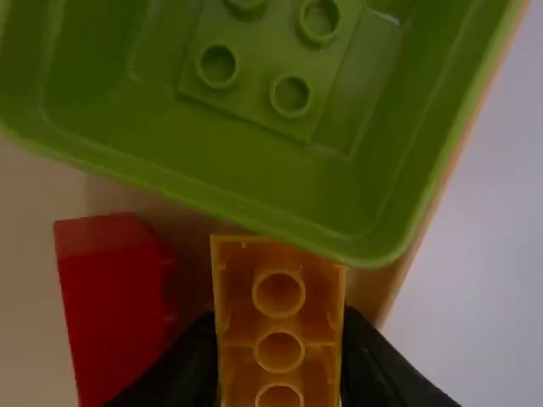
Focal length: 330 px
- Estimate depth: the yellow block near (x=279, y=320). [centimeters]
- 8.3 centimeters
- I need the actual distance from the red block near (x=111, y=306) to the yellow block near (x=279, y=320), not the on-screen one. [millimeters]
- 40 millimeters
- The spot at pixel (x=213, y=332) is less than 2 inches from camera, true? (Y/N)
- N
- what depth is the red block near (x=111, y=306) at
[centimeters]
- 7.7 centimeters
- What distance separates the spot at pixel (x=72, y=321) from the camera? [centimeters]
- 7.7 centimeters
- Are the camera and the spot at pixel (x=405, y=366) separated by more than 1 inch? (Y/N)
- Y
